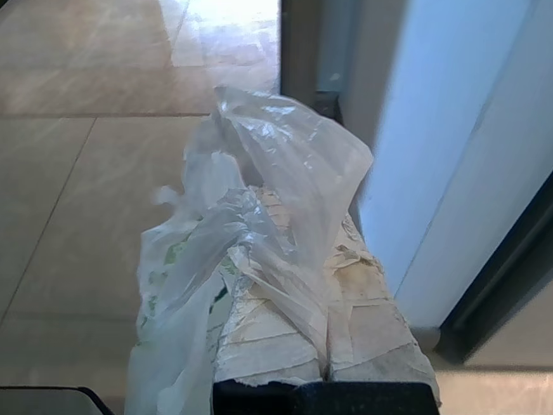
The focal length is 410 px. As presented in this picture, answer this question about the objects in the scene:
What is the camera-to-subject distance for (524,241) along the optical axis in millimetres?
479

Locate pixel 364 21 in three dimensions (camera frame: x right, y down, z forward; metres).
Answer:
(0.171, -0.362, 0.805)

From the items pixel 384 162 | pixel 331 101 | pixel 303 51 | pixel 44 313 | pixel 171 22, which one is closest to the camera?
pixel 384 162

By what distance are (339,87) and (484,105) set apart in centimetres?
78.0

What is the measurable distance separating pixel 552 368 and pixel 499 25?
25.19 inches

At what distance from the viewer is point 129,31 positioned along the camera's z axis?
147.6 cm

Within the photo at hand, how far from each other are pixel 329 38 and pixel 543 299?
73.5 cm

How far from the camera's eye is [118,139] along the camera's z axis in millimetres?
1098

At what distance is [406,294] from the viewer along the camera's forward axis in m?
0.60

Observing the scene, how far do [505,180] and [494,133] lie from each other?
6.9cm

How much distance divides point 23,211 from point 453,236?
0.92 meters

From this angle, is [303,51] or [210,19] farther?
[210,19]

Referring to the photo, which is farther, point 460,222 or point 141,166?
point 141,166

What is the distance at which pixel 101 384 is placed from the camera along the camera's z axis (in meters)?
0.69

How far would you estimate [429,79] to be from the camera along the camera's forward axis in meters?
0.47

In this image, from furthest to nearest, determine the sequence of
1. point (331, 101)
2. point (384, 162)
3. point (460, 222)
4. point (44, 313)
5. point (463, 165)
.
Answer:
point (331, 101), point (44, 313), point (384, 162), point (460, 222), point (463, 165)

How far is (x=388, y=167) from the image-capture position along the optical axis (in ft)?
2.12

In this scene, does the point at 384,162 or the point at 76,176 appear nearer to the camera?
the point at 384,162

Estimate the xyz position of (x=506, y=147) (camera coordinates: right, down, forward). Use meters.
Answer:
(0.212, -0.055, 0.384)

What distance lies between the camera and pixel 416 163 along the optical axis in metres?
0.52

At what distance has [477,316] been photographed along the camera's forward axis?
0.61 metres

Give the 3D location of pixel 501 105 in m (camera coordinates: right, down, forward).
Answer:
(0.189, -0.086, 0.349)

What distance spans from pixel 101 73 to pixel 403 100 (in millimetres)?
1086
